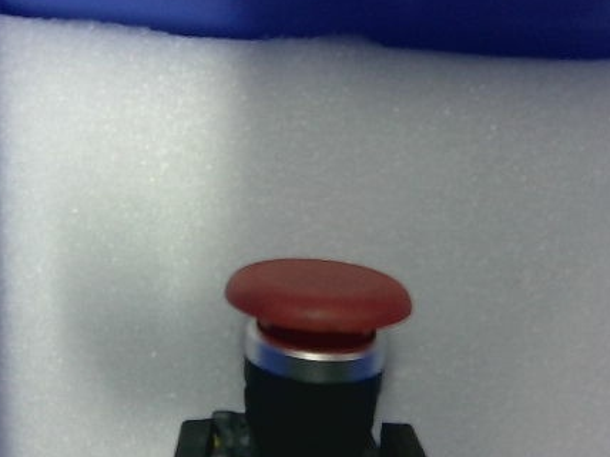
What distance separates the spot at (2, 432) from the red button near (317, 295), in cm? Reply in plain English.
In the real scene, the spot at (2, 432) and the red button near (317, 295) are separated by 9.2 centimeters, point to point.

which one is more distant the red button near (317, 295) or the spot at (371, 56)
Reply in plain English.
Of the two, the red button near (317, 295) and the spot at (371, 56), the farther is the spot at (371, 56).

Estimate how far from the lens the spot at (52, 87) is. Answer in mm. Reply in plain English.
Relative to the camera, the spot at (52, 87) sits at a depth of 150 millimeters.

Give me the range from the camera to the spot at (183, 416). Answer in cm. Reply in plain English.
Looking through the camera, the spot at (183, 416) is about 16.6 centimeters away.

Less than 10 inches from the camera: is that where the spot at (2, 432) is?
Yes

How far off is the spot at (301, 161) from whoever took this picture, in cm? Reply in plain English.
The spot at (301, 161) appears at a camera distance of 15.8 centimeters.

